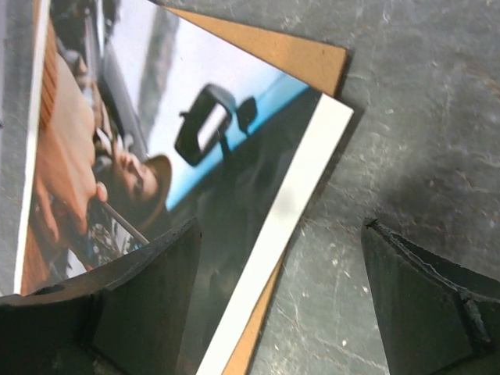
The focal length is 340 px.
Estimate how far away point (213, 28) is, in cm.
18.5
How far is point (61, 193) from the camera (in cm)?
31.4
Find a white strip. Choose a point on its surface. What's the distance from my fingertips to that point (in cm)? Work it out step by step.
Where the fingertips would meet: at (280, 226), depth ~ 15.0 cm
White strip: at (330, 117), depth ~ 15.2 cm
Ahead = object depth - fingertip depth = 15.2 - 15.0 = 0.2 cm
Right of the fingertips ~ 2.3 cm
Down from the fingertips ~ -4.9 cm
Total distance = sqrt(ahead**2 + right**2 + down**2) = sqrt(0.2**2 + 2.3**2 + (-4.9)**2) = 5.4 cm
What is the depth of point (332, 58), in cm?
14.9
